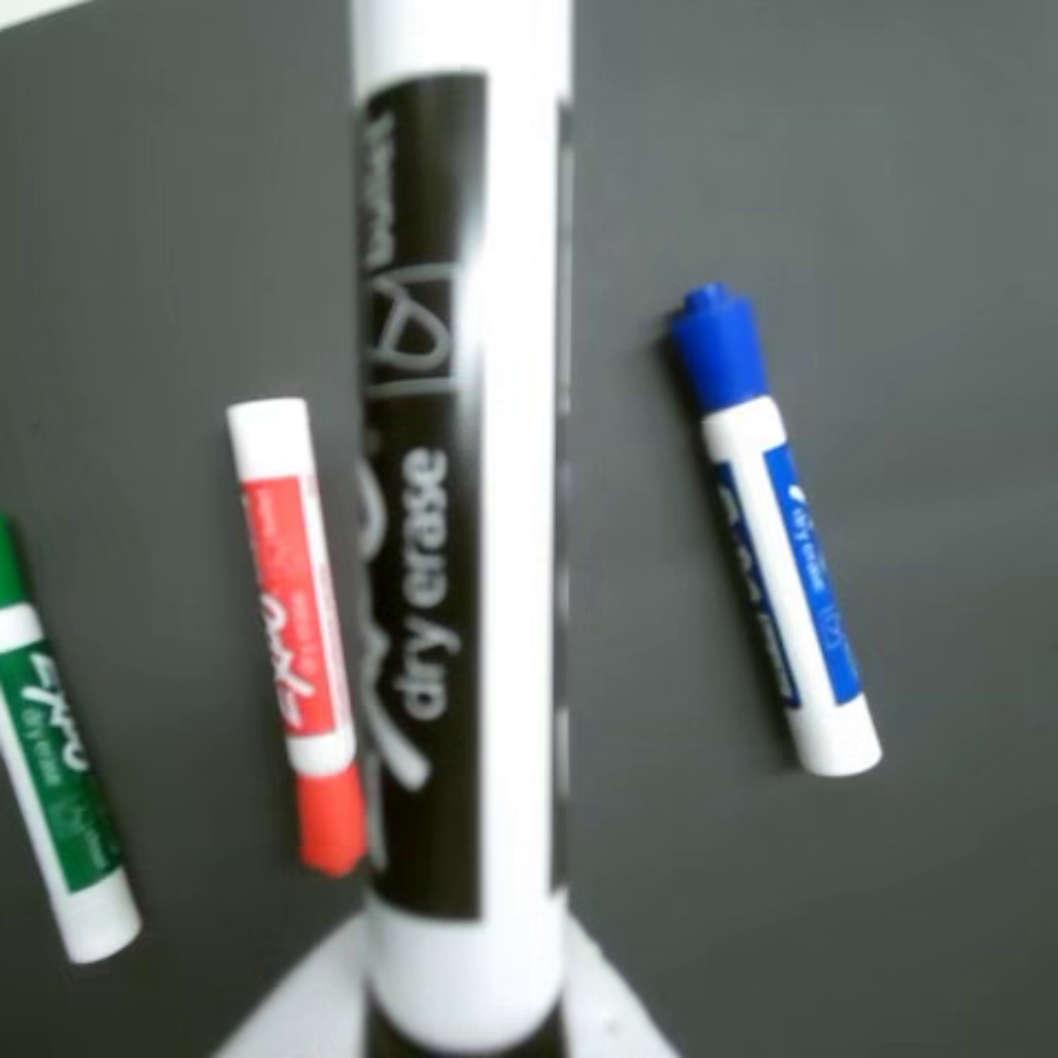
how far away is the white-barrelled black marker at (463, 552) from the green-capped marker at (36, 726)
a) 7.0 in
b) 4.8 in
a)
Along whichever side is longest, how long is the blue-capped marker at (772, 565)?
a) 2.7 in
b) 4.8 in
b)
